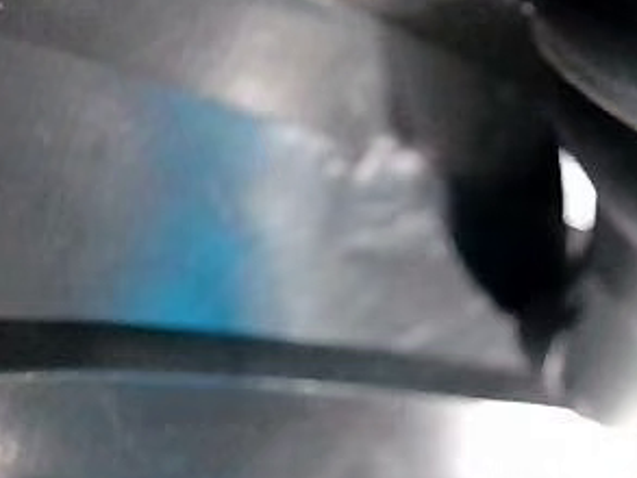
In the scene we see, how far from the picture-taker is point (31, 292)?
10.8cm

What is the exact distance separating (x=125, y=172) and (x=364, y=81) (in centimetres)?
3.8

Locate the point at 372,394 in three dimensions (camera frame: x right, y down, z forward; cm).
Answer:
(1.1, 2.9, 12.2)

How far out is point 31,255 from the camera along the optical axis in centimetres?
10.7

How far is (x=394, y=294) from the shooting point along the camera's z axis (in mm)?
117

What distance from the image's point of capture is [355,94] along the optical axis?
0.105 m

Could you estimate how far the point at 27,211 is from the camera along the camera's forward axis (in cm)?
10.5

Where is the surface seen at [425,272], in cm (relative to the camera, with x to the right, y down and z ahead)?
(1.9, 0.6, 11.7)

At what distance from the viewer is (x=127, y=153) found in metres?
0.104

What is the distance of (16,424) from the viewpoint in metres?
0.114

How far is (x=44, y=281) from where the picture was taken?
10.8 centimetres

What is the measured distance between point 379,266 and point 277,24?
42 mm

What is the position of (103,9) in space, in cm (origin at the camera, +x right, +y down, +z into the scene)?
(-2.8, -3.0, 9.6)

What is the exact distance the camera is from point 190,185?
0.350 ft
